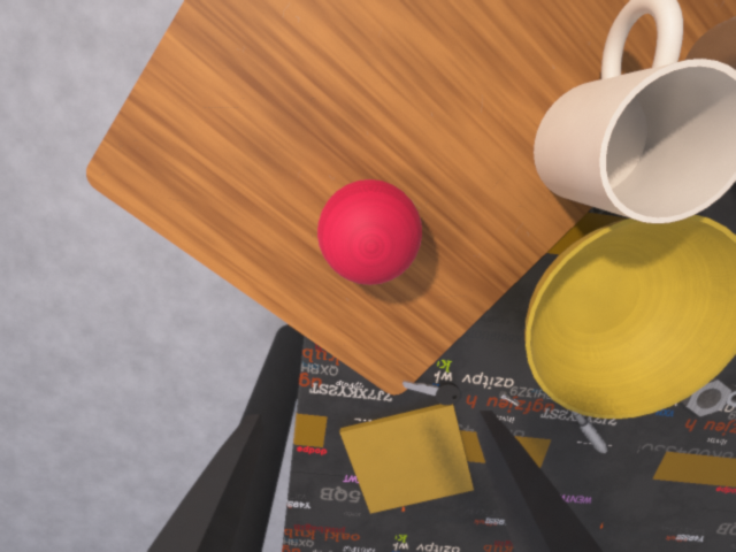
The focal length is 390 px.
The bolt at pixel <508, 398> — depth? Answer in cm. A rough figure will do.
Depth: 33 cm.

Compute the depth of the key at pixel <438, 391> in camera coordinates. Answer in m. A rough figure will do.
The key at pixel <438, 391> sits about 0.33 m away.

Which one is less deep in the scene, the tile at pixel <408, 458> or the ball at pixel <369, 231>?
Looks like the ball.

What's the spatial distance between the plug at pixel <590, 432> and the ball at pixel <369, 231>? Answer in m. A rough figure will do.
That's roughly 0.28 m.

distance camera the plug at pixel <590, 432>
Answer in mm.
Close to 343 mm.

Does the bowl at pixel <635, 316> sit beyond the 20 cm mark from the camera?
Yep.

